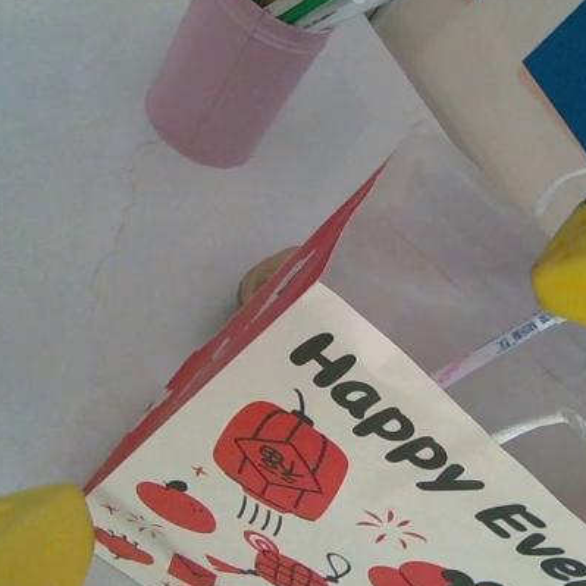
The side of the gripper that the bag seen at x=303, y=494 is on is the left.
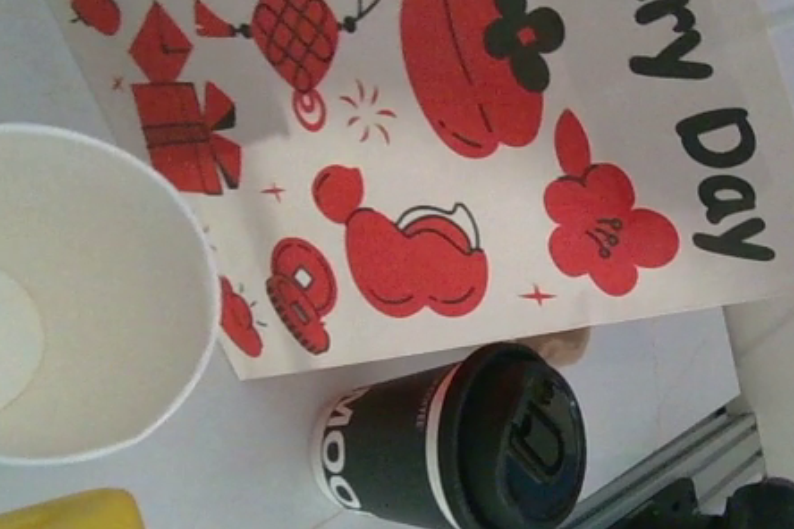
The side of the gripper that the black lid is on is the right.
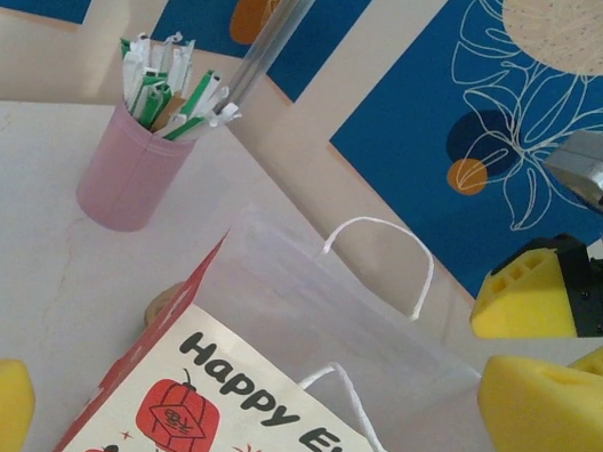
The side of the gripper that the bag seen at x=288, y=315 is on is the right.
